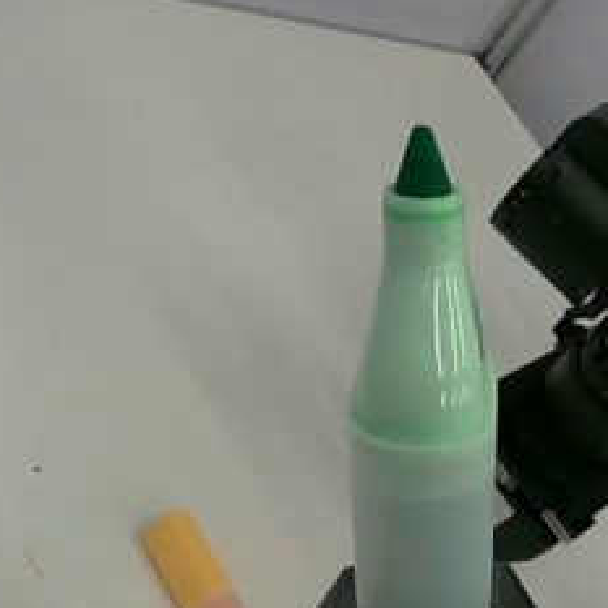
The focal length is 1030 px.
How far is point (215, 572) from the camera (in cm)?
43.1
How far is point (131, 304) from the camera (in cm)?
51.9
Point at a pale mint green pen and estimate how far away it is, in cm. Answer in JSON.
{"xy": [424, 400], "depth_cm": 9.2}
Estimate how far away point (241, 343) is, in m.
0.546
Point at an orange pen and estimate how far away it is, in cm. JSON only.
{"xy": [173, 544], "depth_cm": 43.2}
